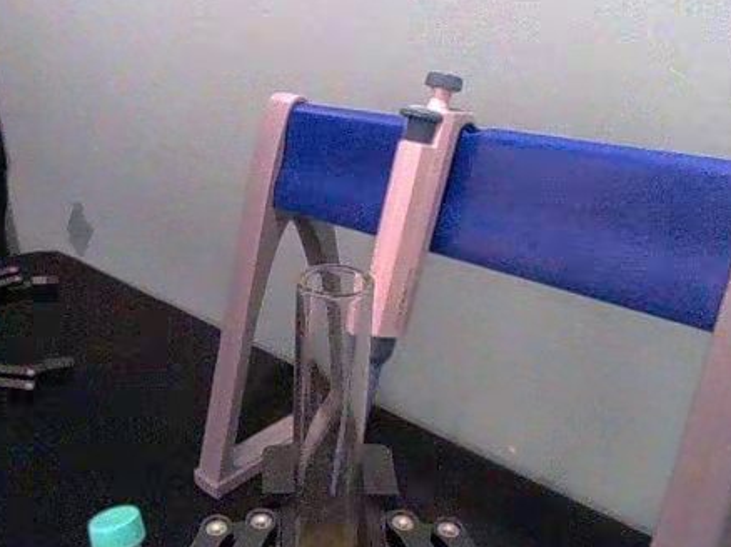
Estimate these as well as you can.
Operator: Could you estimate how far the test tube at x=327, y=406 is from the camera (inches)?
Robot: It's 5.2 in away.
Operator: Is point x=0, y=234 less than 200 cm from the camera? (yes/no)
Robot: yes
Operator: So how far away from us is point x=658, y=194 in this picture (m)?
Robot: That's 0.287 m.
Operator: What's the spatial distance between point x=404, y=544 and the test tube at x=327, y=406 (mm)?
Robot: Around 32 mm.
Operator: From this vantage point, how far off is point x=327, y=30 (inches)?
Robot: It's 20.2 in away.
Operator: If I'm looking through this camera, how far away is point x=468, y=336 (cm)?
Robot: Estimated at 50.8 cm.
